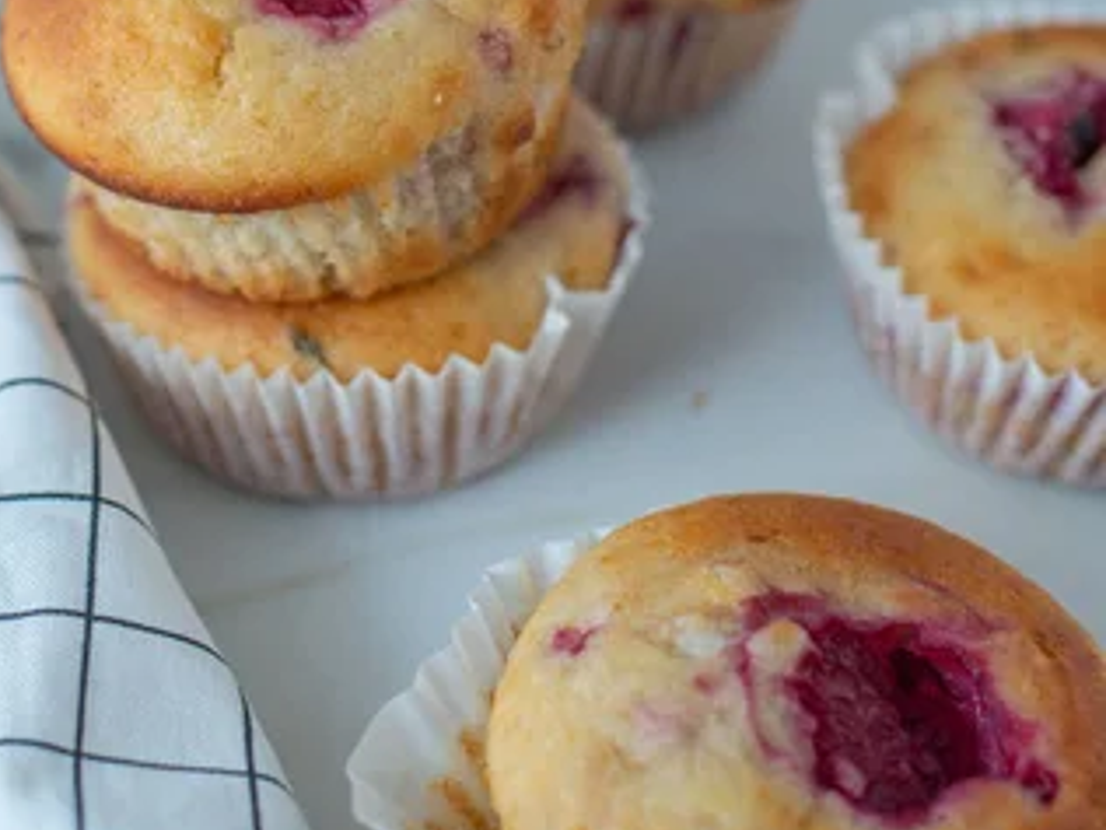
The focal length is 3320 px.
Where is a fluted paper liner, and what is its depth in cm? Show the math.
Pixel: (369, 404)
Edges: (166, 432), (586, 362)
Span in the image = √((586 − 166)² + (432 − 362)²) = 426 px
True span ≈ 5.5 cm
Depth = focal length × true span ÷ span in the image = 3320 × 5.5 ÷ 426 = 42.9 cm
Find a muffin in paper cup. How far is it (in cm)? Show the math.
Pixel: (334, 344)
Edges: (138, 393), (621, 295)
Span in the image = √((621 − 138)² + (393 − 295)²) = 493 px
True span ≈ 6.4 cm
Depth = focal length × true span ÷ span in the image = 3320 × 6.4 ÷ 493 = 43.1 cm
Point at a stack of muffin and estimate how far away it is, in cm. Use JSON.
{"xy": [327, 138], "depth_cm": 40.3}
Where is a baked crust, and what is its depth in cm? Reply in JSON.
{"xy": [278, 82], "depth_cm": 40.5}
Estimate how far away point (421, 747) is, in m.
0.387
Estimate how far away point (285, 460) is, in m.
0.436
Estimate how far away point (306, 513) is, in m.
0.442
